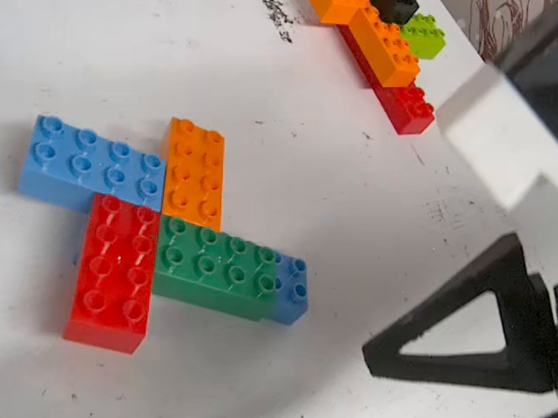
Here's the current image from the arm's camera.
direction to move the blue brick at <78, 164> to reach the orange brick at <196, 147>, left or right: right
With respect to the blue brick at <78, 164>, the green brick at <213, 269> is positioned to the right in the frame.
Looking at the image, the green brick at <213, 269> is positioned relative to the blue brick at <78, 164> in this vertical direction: down.
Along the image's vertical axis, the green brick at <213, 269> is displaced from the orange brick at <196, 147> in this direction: down.
